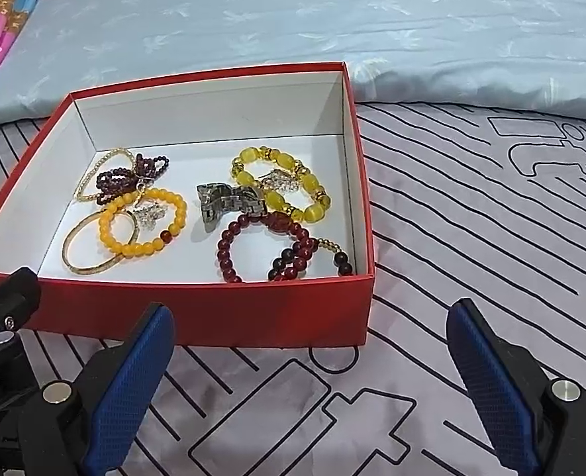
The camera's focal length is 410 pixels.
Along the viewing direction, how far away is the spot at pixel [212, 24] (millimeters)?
405 millimeters.
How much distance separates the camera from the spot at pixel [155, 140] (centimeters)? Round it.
33 centimeters.
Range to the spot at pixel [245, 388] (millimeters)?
200 millimeters.
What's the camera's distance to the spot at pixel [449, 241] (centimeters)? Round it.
24 centimeters.
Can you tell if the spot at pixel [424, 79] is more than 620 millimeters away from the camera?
No.
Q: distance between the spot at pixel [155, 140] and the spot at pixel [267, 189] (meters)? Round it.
0.12 meters.
